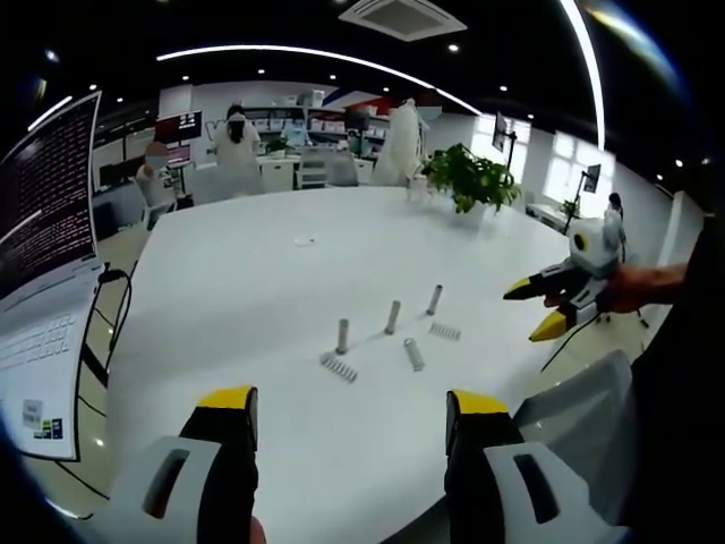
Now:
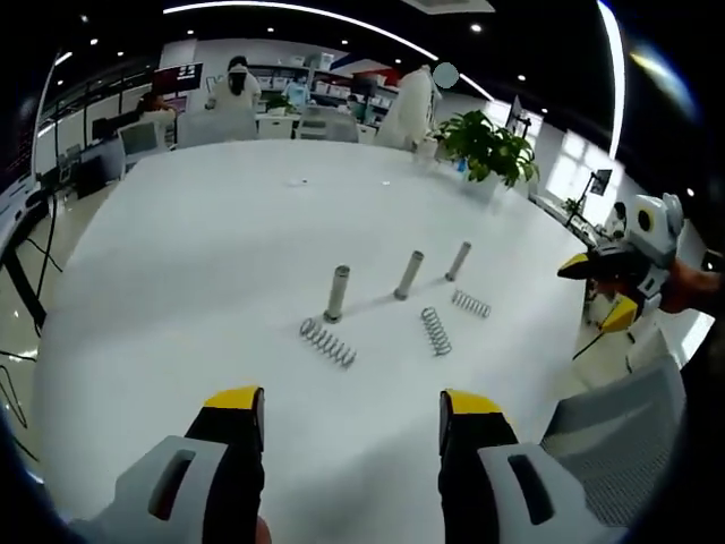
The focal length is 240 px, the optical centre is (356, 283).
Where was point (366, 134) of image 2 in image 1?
[364, 169]
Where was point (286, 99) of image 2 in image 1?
[284, 141]
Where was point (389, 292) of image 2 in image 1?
[381, 330]
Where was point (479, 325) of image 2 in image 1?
[452, 346]
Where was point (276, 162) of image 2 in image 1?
[285, 219]
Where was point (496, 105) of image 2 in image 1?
[485, 119]
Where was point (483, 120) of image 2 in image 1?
[464, 153]
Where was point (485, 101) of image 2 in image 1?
[473, 116]
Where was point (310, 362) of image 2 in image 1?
[328, 380]
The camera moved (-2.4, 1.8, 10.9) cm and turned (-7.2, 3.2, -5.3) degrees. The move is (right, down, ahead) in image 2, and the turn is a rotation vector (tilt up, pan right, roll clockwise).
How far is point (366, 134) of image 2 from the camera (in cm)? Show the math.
Same point in image 1: (364, 169)
Lens distortion: too large to triangulate
Estimated depth ≈ 284.5 cm
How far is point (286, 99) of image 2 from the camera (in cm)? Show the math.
Same point in image 1: (284, 141)
Lens distortion: too large to triangulate
Estimated depth ≈ 256.4 cm
